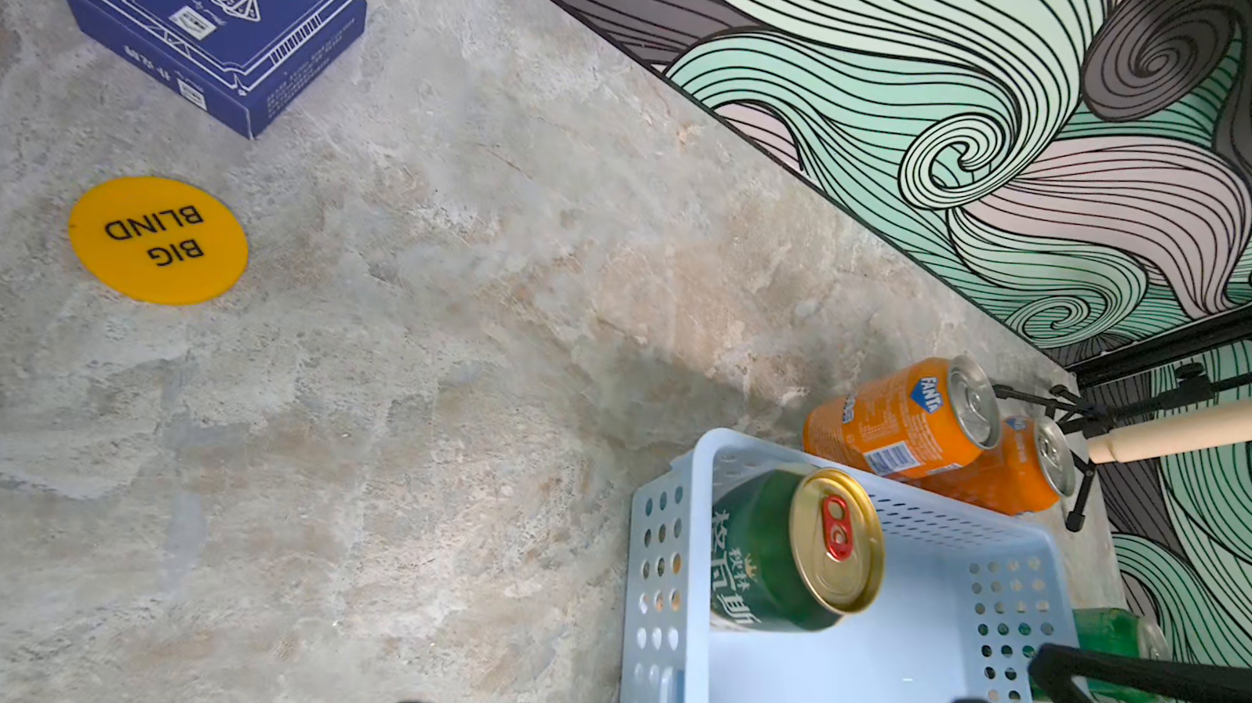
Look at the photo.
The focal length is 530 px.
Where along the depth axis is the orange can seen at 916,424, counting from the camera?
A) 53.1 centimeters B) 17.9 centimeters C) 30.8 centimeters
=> C) 30.8 centimeters
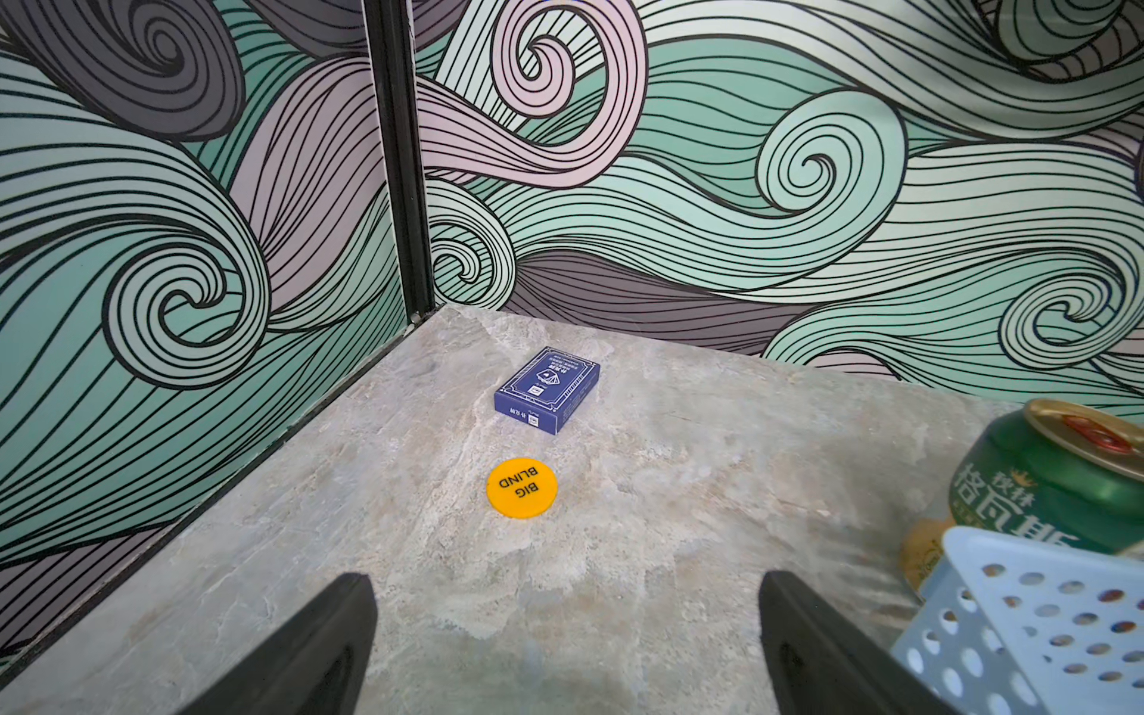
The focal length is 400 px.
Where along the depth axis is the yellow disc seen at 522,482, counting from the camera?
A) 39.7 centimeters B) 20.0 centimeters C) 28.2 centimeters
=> C) 28.2 centimeters
